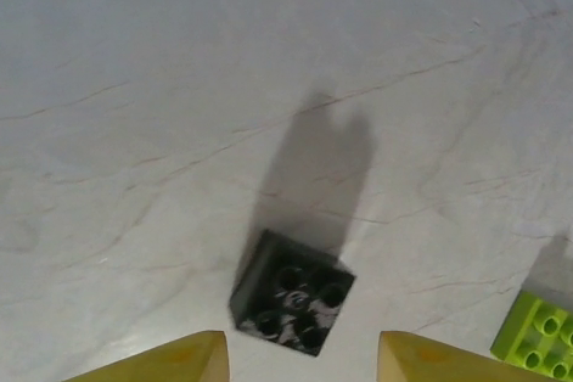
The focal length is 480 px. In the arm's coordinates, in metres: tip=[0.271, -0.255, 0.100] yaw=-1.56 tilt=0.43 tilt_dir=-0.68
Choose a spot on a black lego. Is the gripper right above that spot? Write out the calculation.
Black lego: at (291, 308)
Where the gripper would land: (236, 248)
Error right in the picture ≈ 0.015 m
Error up in the picture ≈ -0.016 m
Picture right, in the arm's axes = (cos(yaw), sin(yaw)) = (cos(-1.56), sin(-1.56)) = (0.011, -1.000)
Picture up, in the arm's axes = (-sin(yaw), cos(yaw)) = (1.000, 0.011)
Move = error right × picture right + error up × picture up = 0.015 × (0.011, -1.000) + (-0.016) × (1.000, 0.011) = (-0.016, -0.015) m
Target = tip + move = (0.271, -0.255) + (-0.016, -0.015) = (0.255, -0.270) m
Length of the move = √((-0.016)² + (-0.015)²) = 0.022 m
Lined up (within 0.02 m)? 0.022 ≥ 0.02, so no
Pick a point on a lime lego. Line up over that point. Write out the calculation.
Lime lego: at (563, 340)
Where the gripper would land: (236, 248)
Error right in the picture ≈ 0.136 m
Error up in the picture ≈ -0.048 m
Picture right, in the arm's axes = (cos(yaw), sin(yaw)) = (cos(-1.56), sin(-1.56)) = (0.011, -1.000)
Picture up, in the arm's axes = (-sin(yaw), cos(yaw)) = (1.000, 0.011)
Move = error right × picture right + error up × picture up = 0.136 × (0.011, -1.000) + (-0.048) × (1.000, 0.011) = (-0.047, -0.137) m
Target = tip + move = (0.271, -0.255) + (-0.047, -0.137) = (0.224, -0.392) m
Length of the move = √((-0.047)² + (-0.137)²) = 0.145 m
Lined up before the move (within 0.02 m)? 0.145 ≥ 0.02, so no
